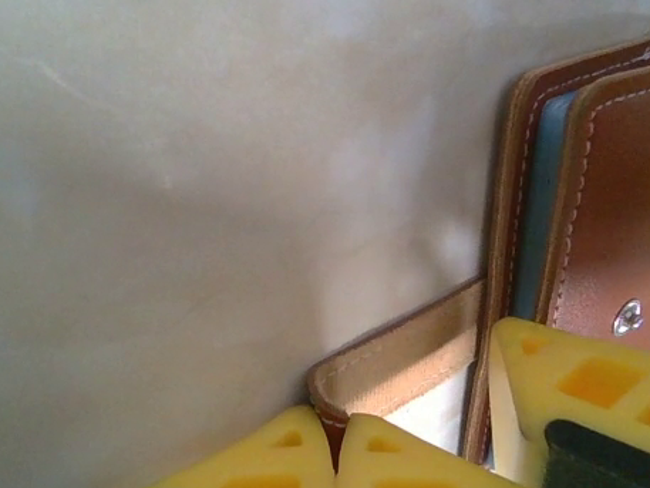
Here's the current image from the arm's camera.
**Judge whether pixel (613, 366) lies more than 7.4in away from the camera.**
No

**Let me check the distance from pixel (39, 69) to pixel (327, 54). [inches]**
The distance is about 1.3in.

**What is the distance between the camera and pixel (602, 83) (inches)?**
Pixel (602, 83) sits about 3.4in away.

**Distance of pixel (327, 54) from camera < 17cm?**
Yes

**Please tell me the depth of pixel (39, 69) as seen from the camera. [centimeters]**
Around 5.2cm.

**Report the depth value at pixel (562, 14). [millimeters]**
98mm.

